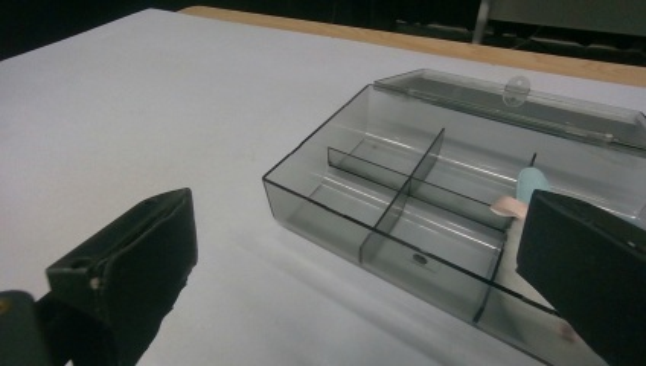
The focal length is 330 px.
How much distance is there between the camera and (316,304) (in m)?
0.173

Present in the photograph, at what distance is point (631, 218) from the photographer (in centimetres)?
19.4

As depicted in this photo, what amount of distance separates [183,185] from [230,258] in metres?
0.082

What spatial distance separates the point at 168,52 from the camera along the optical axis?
44.0cm

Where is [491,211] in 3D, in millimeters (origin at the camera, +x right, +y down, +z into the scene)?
(94, 16, 184)

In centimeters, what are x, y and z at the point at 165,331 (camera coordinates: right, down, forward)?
(-8.0, 7.6, 16.8)

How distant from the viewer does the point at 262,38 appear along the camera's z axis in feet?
1.487

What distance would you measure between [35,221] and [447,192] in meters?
0.276

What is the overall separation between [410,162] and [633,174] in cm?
12.8

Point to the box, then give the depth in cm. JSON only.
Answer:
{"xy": [396, 199], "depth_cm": 18.8}

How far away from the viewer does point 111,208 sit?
234mm

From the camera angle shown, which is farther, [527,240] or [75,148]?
[75,148]

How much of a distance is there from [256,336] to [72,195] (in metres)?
0.188

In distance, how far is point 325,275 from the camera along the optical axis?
0.185 meters

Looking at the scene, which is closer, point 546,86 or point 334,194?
point 334,194

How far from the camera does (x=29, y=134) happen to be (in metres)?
0.314

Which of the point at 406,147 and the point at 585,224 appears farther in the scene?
the point at 406,147

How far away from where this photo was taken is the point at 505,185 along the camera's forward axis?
222 millimetres
